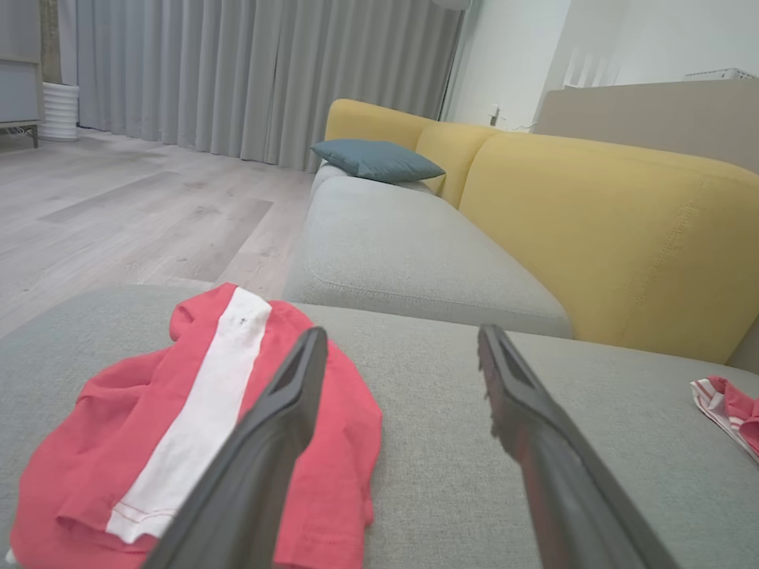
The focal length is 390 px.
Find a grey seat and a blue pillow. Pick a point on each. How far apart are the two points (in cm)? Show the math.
Grey seat: at (395, 257), depth ≈ 75.6 cm
Blue pillow: at (373, 160), depth ≈ 166.3 cm
Gap in the image plane ≈ 53.5 cm
Depth gap = 166.3 - 75.6 = 90.7 cm
Distance = sqrt(gap in the image plane^2 + depth gap^2) = sqrt(53.5^2 + 90.7^2) = 105.3 cm
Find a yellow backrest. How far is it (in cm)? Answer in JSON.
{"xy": [650, 232], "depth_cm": 68.6}
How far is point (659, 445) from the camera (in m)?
0.359
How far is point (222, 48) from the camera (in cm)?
307.6
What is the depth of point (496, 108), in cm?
224.9
